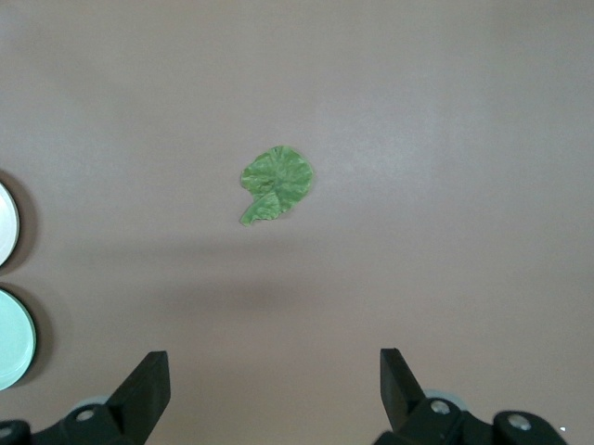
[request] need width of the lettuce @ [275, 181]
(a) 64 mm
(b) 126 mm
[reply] (b)
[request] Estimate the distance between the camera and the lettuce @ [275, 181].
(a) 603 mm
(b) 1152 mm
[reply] (a)
